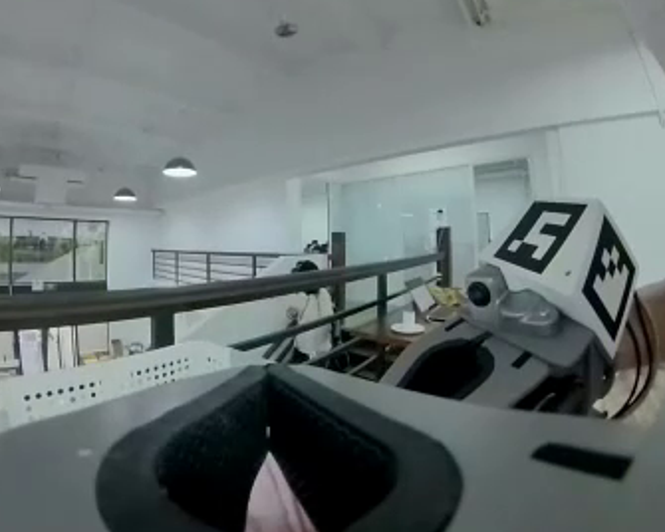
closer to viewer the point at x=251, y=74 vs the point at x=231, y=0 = the point at x=231, y=0
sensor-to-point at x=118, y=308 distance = 0.63 m
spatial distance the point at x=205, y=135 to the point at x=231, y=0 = 3.20 m
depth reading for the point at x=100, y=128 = 3.82 m
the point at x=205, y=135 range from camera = 4.98 m
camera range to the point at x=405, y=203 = 5.02 m
